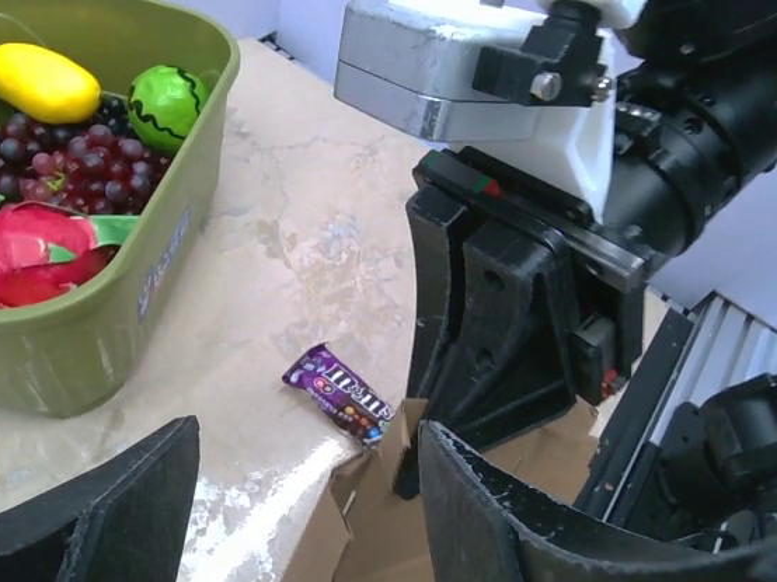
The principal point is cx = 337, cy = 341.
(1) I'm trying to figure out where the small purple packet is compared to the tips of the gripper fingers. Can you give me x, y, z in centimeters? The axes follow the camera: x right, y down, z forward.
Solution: (0.9, 2.0, 32.6)
